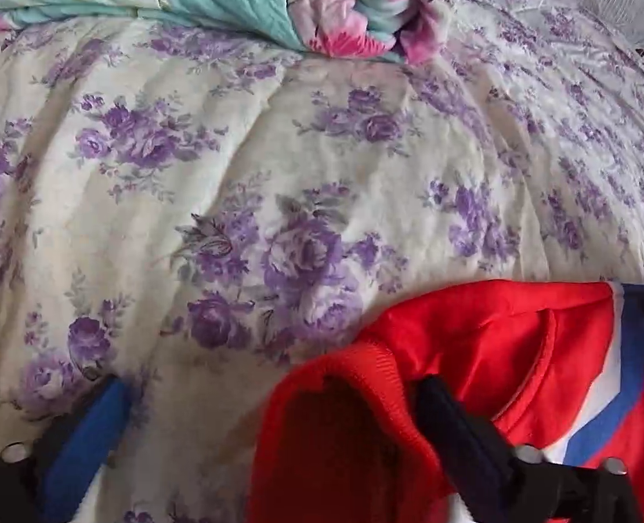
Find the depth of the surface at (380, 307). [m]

Roughly 0.117 m from the viewpoint.

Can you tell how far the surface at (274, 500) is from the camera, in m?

Approximately 0.083 m.

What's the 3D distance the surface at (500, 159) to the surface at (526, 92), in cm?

It's about 16.7 cm.

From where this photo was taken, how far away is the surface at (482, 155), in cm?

I'd say 17.9 cm.

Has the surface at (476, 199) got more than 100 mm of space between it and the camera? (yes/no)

Yes.

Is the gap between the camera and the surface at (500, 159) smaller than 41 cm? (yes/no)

Yes.

